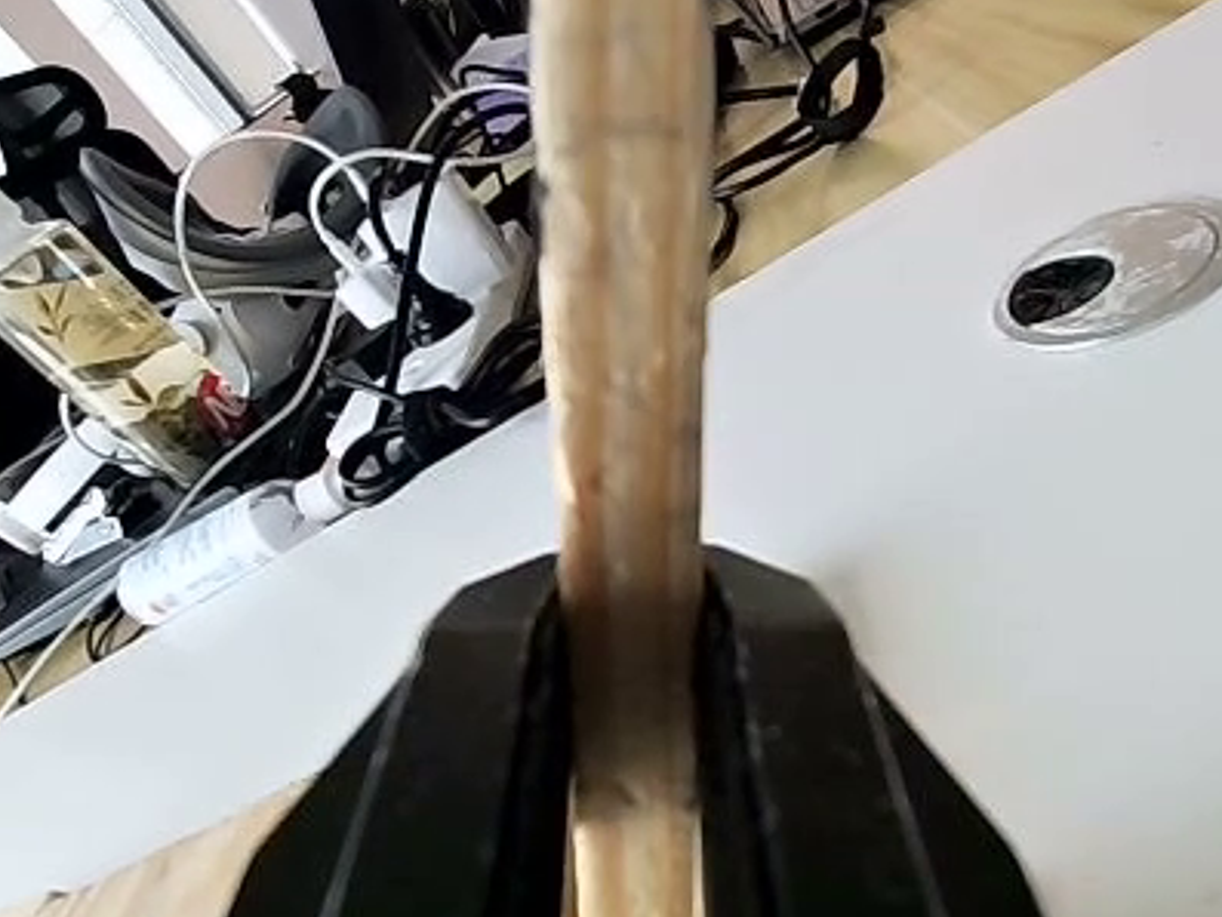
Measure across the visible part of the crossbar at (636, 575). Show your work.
Physical span ≈ 1.3 cm
Endpoints: (559, 578), (703, 574)
Apparent span = √((703 - 559)² + (578 - 574)²) = 144 px
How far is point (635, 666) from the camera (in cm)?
8.7
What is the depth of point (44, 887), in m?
0.324
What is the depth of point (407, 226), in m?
0.482
